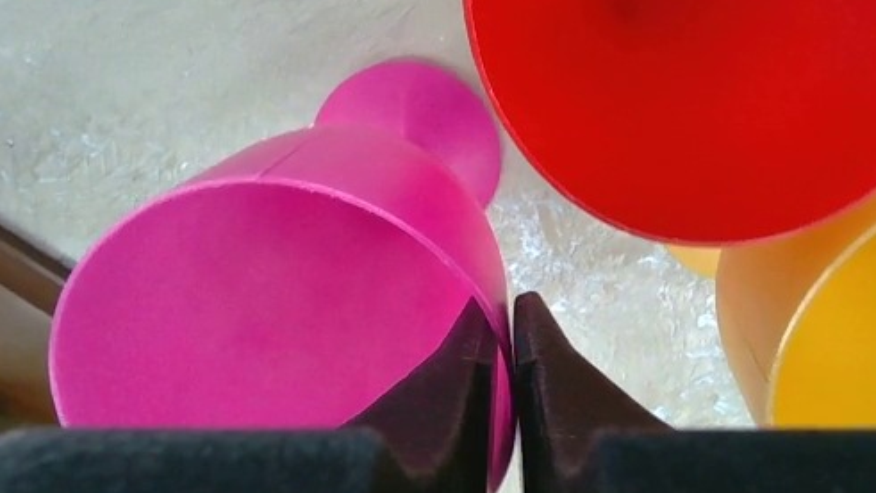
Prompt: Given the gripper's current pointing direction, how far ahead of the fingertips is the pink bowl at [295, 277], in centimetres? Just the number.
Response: 2.3

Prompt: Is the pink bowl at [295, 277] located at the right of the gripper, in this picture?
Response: No

